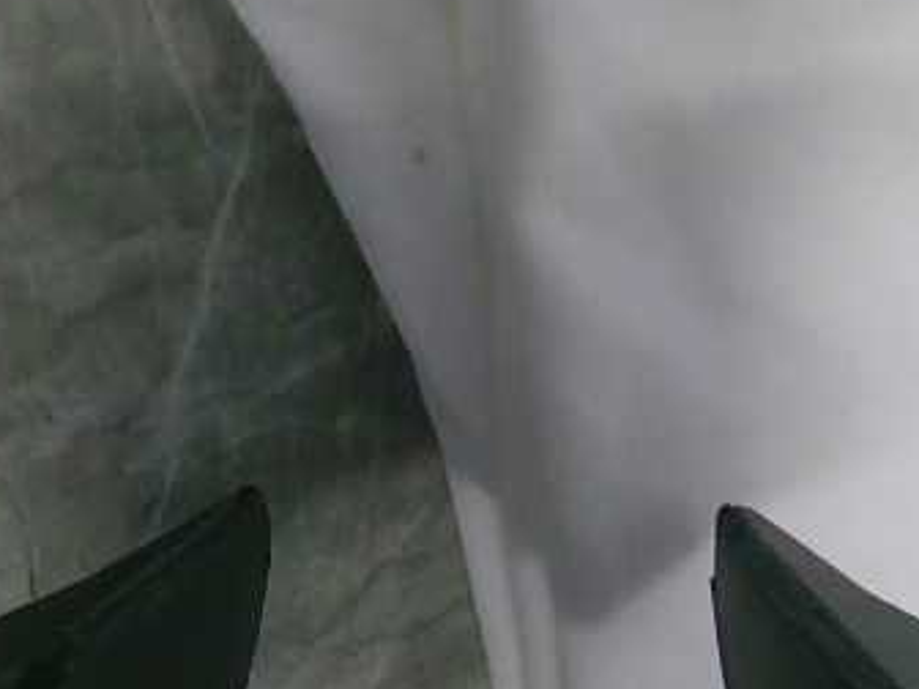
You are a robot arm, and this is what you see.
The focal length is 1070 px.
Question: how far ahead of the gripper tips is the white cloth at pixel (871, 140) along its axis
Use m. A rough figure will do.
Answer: 0.03 m.

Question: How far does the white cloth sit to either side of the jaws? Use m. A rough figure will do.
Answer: 0.05 m right.

